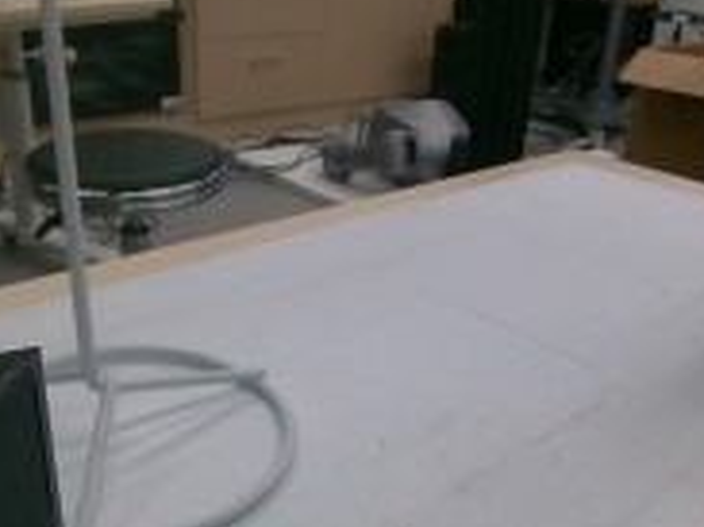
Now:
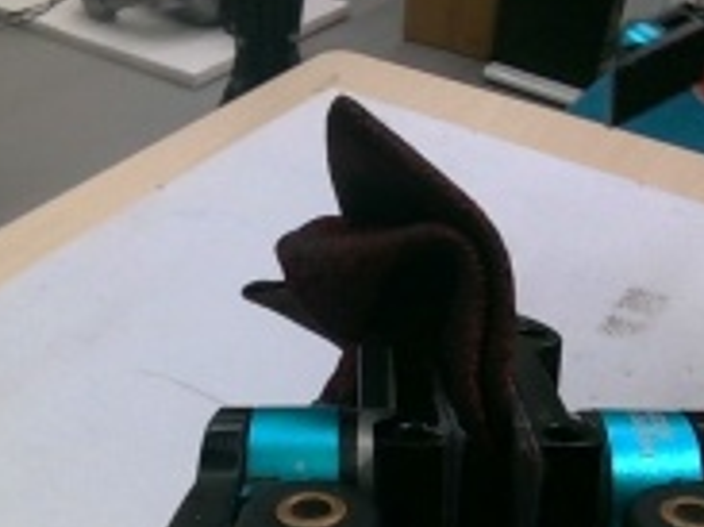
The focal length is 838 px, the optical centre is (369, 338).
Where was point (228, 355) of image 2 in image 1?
[492, 289]
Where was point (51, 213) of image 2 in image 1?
[338, 210]
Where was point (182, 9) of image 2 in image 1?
[410, 175]
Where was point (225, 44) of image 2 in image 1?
hidden
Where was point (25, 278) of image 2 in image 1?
[323, 230]
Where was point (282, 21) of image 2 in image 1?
hidden
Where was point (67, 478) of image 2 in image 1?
[359, 336]
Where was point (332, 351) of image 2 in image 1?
[582, 303]
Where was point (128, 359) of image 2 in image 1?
[408, 282]
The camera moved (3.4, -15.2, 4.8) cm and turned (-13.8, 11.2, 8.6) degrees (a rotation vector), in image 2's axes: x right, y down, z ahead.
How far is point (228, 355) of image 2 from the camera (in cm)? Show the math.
Same point in image 1: (492, 289)
Lens distortion: small
Corrected for the turn = (492, 289) rotated by (13.8, -11.2, -8.6) degrees = (304, 75)
Shift in y = 75 - 355 = -280 px
Pixels from centre = 75 - 338 = -263 px
Depth = (focal length * move down - pixels from centre * move ahead) / shift = (838 * (-15.2) - (-263) * 4.8) / (-280) = (-12737.6 - (-1262.4)) / (-280) = -11475.2 / (-280) = 41.0 cm
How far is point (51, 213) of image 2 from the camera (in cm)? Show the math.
Same point in image 1: (338, 210)
Lens distortion: small
Corrected for the turn = (338, 210) rotated by (13.8, -11.2, -8.6) degrees = (125, 4)
Shift in y = 4 - 213 = -209 px
Pixels from centre = 4 - 338 = -334 px
Depth = (focal length * move down - pixels from centre * move ahead) / shift = (838 * (-15.2) - (-334) * 4.8) / (-209) = (-12737.6 - (-1603.2)) / (-209) = -11134.4 / (-209) = 53.3 cm
